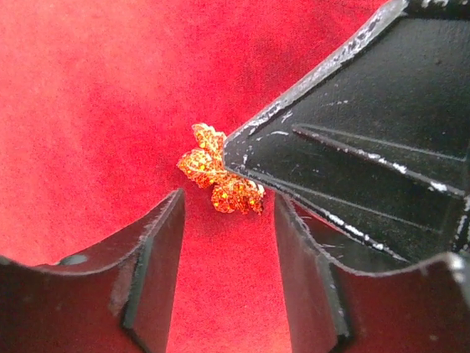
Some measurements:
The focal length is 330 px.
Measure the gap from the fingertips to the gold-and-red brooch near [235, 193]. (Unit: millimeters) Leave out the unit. 5
